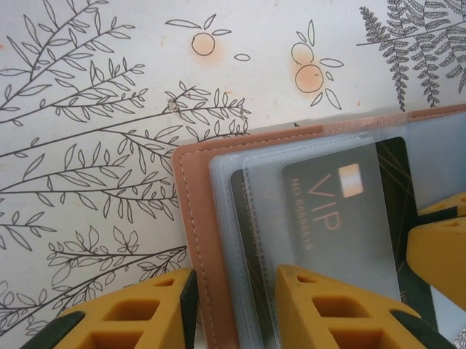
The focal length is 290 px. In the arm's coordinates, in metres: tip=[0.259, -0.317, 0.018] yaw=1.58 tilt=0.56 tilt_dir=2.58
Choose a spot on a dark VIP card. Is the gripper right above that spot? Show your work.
Dark VIP card: pixel (240, 198)
Spot straight below the gripper: (235, 281)
Gap right in the image ≈ 0.001 m
Gap up in the image ≈ 0.027 m
Image right, in the arm's axes = (cos(yaw), sin(yaw)) = (cos(1.58), sin(1.58)) = (-0.009, 1.000)
Image up, in the arm's axes = (-sin(yaw), cos(yaw)) = (-1.000, -0.009)
Move = gap right × image right + gap up × image up = 0.001 × (-0.009, 1.000) + 0.027 × (-1.000, -0.009) = (-0.027, 0.001) m
Goal = tip + move = (0.259, -0.317) + (-0.027, 0.001) = (0.232, -0.316) m
Distance to move = √((-0.027)² + 0.001²) = 0.027 m
Lined up (within 0.02 m)? 0.027 ≥ 0.02, so no
